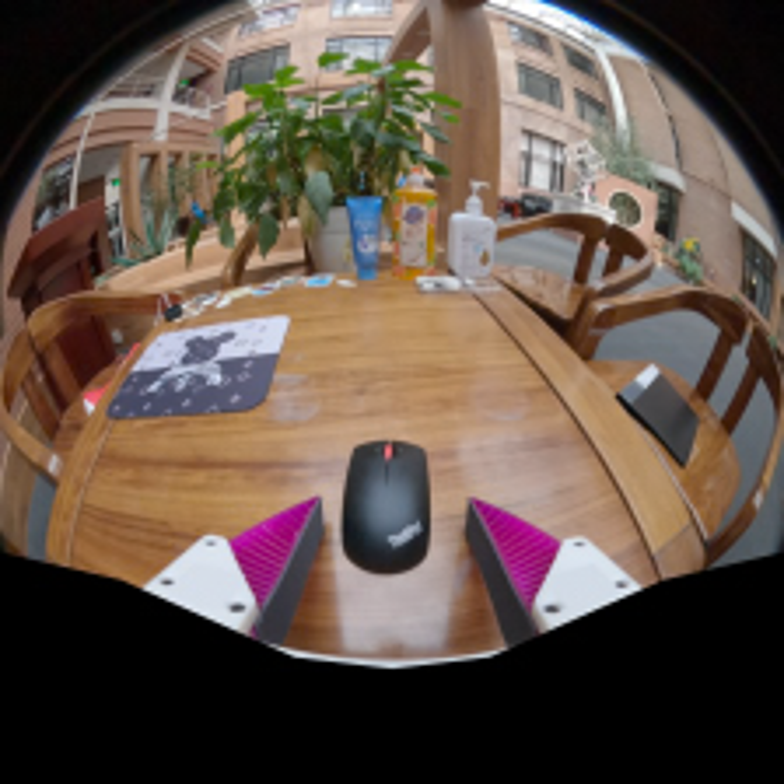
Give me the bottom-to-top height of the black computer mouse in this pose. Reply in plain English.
It stands 2.7 centimetres high.

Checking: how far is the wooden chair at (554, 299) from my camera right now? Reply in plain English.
Close to 95.5 centimetres.

